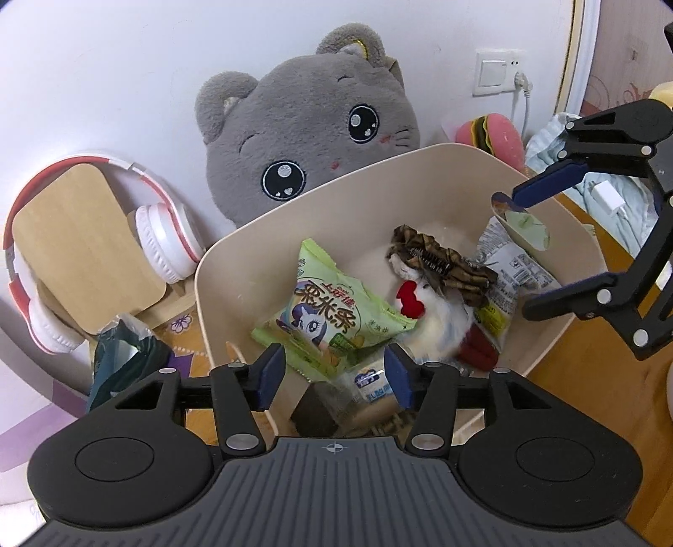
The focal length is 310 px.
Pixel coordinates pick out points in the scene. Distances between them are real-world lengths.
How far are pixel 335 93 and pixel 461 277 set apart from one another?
0.713 feet

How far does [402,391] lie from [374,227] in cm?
24.0

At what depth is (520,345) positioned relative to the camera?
0.832 ft

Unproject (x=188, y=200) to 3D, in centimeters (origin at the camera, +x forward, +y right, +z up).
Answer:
(30.8, -16.0, 8.6)

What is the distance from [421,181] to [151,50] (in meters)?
0.293

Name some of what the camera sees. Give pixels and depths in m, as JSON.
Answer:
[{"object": "brown plaid cloth", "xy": [442, 264], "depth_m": 0.266}, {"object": "green snack bag", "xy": [332, 311], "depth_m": 0.248}, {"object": "white-grey packet", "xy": [509, 269], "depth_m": 0.259}]

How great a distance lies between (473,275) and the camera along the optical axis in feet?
0.809

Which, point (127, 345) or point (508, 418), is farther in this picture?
point (127, 345)

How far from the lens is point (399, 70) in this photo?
0.312 metres

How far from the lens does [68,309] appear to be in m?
0.262

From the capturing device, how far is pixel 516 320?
0.859ft

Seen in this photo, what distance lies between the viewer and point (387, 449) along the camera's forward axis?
61mm

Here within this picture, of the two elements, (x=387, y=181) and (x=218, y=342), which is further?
(x=387, y=181)

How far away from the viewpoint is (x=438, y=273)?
0.267 metres

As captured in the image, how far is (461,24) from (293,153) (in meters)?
0.333

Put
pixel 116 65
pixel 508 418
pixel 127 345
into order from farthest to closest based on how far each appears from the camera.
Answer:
pixel 127 345, pixel 116 65, pixel 508 418

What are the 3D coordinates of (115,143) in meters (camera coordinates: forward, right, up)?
(0.224, -0.209, 0.130)

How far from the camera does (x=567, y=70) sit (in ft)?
1.528
